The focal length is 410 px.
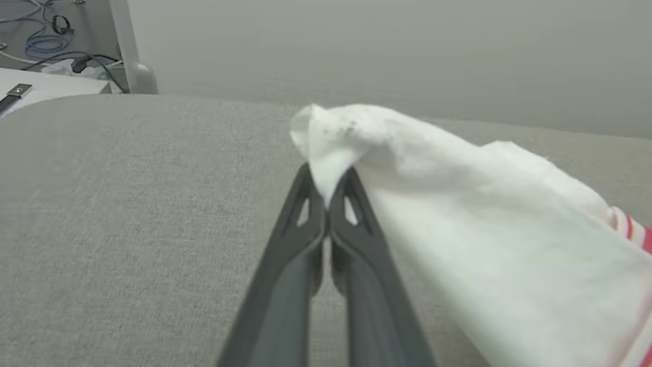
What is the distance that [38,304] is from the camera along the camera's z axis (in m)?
0.24

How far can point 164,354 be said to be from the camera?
227 mm

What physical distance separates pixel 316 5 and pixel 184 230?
15.90 inches

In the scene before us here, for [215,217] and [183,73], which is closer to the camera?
[215,217]

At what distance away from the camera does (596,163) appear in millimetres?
408

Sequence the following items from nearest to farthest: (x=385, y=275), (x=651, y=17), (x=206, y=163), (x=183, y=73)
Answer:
(x=385, y=275)
(x=206, y=163)
(x=651, y=17)
(x=183, y=73)

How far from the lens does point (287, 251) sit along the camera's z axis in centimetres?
7.6

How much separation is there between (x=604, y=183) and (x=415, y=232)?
35.6cm

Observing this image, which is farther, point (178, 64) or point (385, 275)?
point (178, 64)

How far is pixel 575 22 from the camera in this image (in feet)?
1.78

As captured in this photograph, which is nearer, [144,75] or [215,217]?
[215,217]

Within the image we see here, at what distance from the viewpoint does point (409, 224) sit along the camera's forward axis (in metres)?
0.11

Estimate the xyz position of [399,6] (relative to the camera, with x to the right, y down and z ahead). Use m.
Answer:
(0.102, -0.247, 0.547)

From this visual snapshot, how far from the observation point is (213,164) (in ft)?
1.10

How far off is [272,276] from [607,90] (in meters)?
0.71

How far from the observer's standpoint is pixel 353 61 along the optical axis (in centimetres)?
61.3

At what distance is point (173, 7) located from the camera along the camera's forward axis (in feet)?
1.89

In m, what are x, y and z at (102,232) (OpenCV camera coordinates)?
(-0.154, 0.034, 0.277)

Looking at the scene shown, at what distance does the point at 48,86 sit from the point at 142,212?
58.5cm

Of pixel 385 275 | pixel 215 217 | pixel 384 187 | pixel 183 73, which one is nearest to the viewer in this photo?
pixel 385 275

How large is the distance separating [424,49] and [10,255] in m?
0.54

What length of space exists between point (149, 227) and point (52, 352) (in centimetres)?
9.2

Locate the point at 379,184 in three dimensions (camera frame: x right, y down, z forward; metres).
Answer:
(0.014, 0.000, 0.109)
